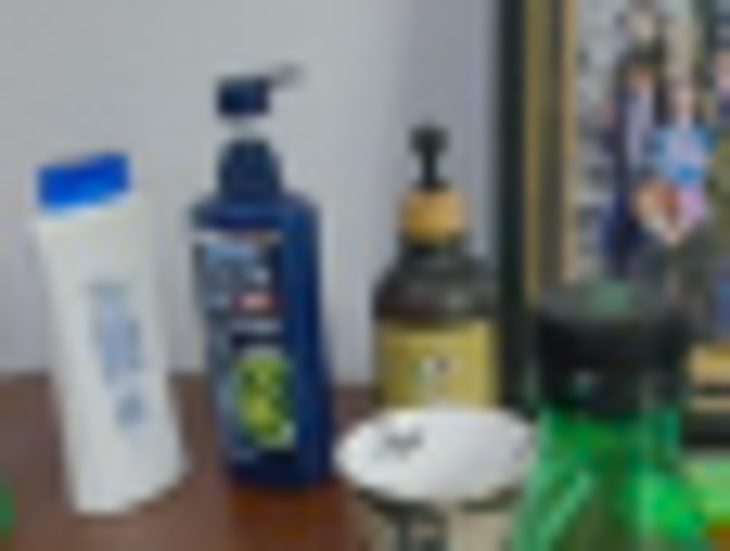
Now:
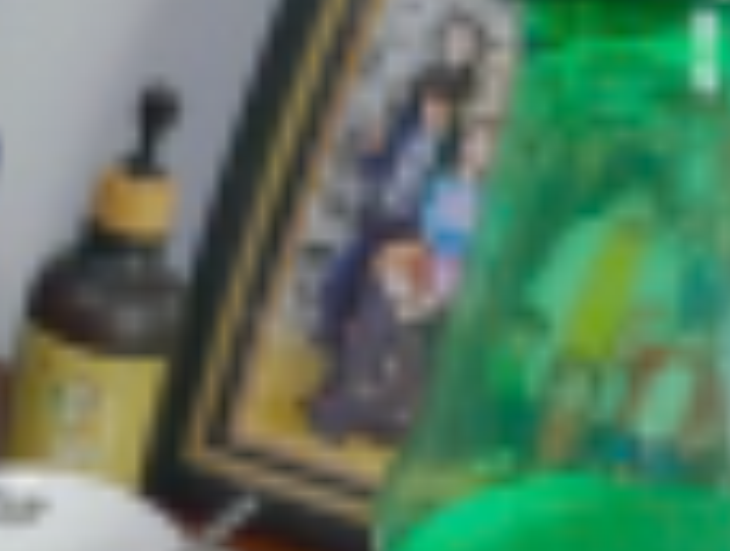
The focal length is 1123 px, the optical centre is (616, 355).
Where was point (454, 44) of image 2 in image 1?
[641, 28]
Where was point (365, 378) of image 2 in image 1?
hidden
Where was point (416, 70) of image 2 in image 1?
[617, 56]
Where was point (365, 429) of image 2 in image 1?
hidden
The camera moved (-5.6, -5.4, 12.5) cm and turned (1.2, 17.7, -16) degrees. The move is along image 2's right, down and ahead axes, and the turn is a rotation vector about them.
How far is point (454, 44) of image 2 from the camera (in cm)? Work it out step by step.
In image 1: (641, 28)
Lens distortion: too large to triangulate
Estimated depth ≈ 53.4 cm
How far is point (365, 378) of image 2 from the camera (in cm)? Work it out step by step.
In image 1: hidden, so can't triangulate
Estimated depth ≈ 55.0 cm
